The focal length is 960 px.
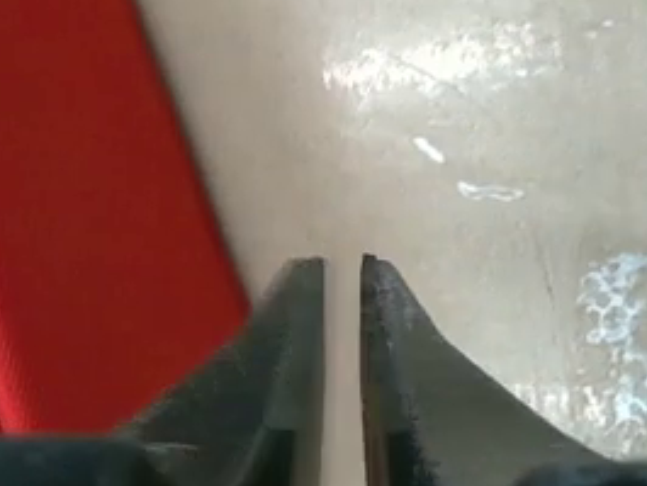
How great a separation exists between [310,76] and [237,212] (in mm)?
48

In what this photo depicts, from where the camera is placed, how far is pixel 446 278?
249 mm

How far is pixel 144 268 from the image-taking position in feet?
0.825

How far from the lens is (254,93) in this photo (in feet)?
0.892

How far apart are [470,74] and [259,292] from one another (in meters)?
0.092

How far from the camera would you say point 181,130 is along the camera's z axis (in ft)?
0.946

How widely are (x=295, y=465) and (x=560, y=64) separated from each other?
15.9 centimetres

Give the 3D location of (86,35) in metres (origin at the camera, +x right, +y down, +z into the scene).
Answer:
(-0.065, -0.057, 0.261)

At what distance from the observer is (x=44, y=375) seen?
0.217 meters

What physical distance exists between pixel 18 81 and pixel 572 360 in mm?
152

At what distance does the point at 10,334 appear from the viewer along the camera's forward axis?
0.698ft

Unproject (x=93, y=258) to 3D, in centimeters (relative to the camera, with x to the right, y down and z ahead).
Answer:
(-5.6, 0.4, 23.8)

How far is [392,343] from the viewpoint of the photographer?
106mm

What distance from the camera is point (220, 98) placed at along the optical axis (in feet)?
0.915

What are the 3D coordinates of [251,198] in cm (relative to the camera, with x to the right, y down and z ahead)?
(-2.1, -1.3, 27.8)

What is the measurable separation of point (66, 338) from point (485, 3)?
128 mm

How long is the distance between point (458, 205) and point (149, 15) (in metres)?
0.115

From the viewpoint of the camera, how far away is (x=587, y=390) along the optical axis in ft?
0.764
